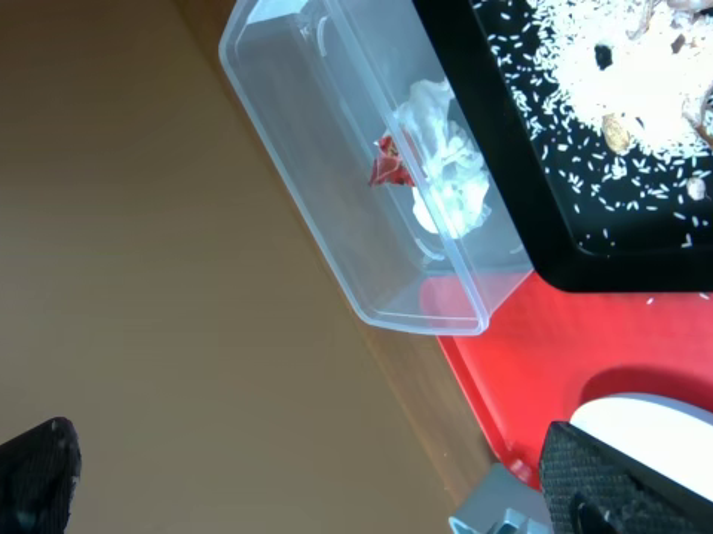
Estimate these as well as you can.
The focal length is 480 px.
sideways alignment to the black tray at 632,258: 0.229 meters to the right
side shift to align with the red serving tray at 569,349: 0.237 meters to the right
end effector approach offset of the red serving tray at 569,349: 0.297 meters
